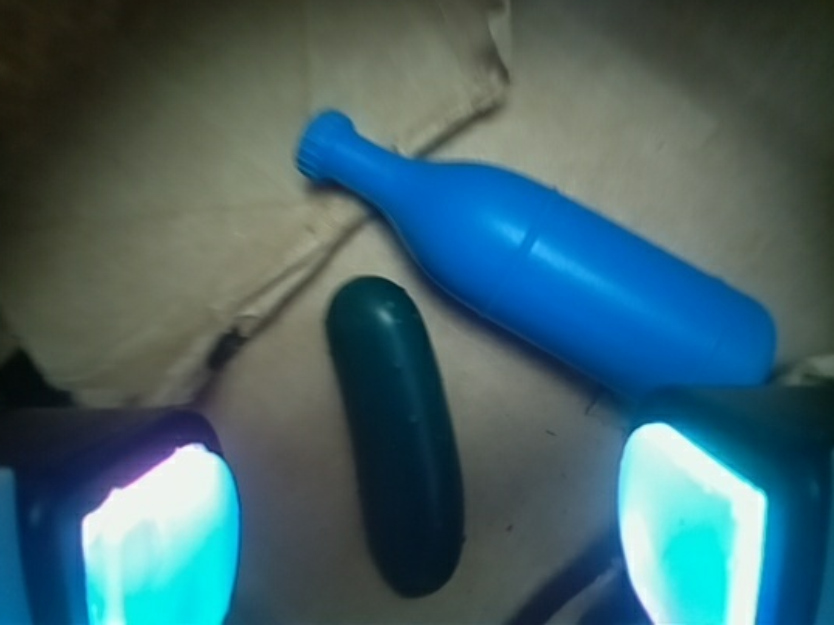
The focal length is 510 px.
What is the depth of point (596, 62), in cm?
13.3
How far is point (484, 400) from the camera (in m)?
0.129
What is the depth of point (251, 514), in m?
0.127
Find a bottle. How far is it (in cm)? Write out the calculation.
Position in the image: (535, 261)
Edge pixels: (498, 325), (566, 198)
Span in pixels = sqrt((566 - 498)^2 + (325 - 198)^2) = 144 px
True span ≈ 3.1 cm
Distance from the camera = focal length * true span / span in pixels = 510 * 3.1 / 144 = 11.0 cm
